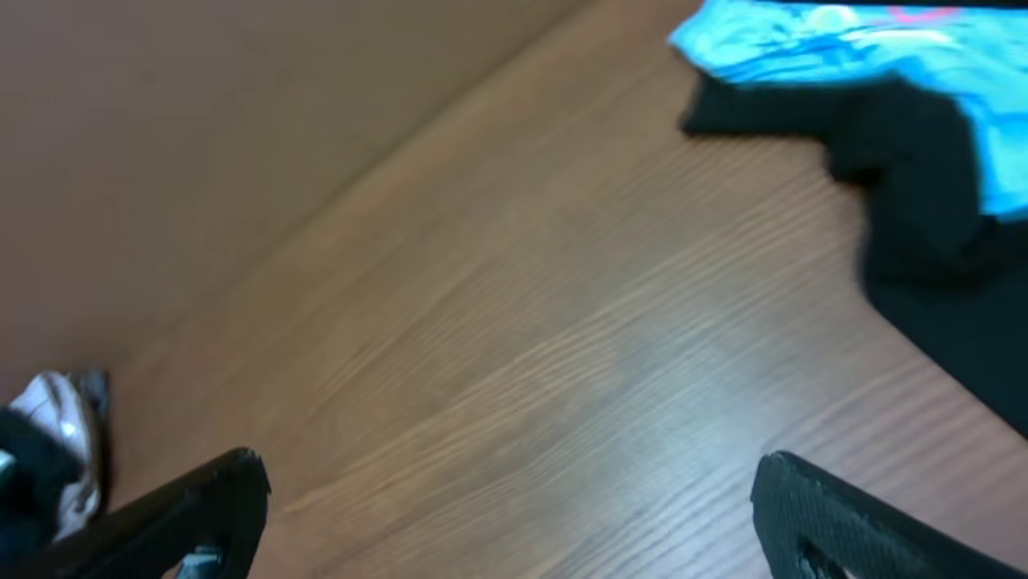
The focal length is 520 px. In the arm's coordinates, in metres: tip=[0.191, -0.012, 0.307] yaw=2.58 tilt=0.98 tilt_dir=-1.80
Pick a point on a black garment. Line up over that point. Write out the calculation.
Black garment: pixel (943, 272)
Spot straight below the gripper: (721, 536)
Error right in the picture ≈ 0.168 m
Error up in the picture ≈ 0.155 m
Picture right, in the arm's axes = (cos(yaw), sin(yaw)) = (cos(2.58), sin(2.58)) = (-0.846, 0.533)
Picture up, in the arm's axes = (-sin(yaw), cos(yaw)) = (-0.533, -0.846)
Move = error right × picture right + error up × picture up = 0.168 × (-0.846, 0.533) + 0.155 × (-0.533, -0.846) = (-0.225, -0.042) m
Target = tip + move = (0.191, -0.012) + (-0.225, -0.042) = (-0.034, -0.054) m
Distance to move = √((-0.225)² + (-0.042)²) = 0.229 m
Lined up before the move (within 0.02 m)? 0.229 ≥ 0.02, so no
